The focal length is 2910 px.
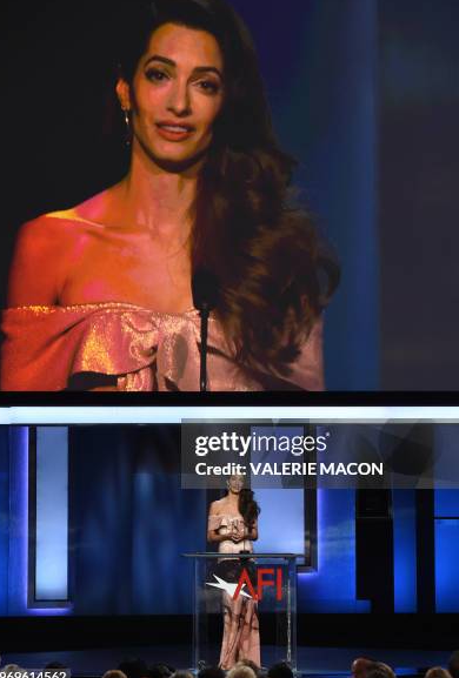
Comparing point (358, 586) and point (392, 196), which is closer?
point (392, 196)

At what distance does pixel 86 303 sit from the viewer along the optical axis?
57.9ft

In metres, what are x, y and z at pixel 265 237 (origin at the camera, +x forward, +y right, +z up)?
(17.75, 0.22, 0.62)

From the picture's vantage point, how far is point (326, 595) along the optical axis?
829 inches

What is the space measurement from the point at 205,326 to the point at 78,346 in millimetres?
776

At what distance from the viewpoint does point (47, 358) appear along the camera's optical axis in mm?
17548

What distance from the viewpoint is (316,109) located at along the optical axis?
17.7 meters

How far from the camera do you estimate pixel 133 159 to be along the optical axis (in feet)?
58.6

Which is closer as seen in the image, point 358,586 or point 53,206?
point 53,206

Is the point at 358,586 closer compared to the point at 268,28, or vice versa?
the point at 268,28

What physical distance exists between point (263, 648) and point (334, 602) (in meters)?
5.94

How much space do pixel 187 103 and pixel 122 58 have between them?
487 millimetres

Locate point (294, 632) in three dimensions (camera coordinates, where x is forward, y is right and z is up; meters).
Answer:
(15.20, 0.34, -1.54)

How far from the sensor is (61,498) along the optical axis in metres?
20.9

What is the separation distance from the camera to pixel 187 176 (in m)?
18.0

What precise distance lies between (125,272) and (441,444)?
2247mm

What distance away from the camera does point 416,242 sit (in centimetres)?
1770

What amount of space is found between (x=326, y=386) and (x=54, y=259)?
183cm

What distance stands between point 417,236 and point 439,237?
14 centimetres

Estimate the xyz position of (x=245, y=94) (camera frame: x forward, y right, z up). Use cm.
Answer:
(1775, 10, 149)

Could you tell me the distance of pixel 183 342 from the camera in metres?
17.6
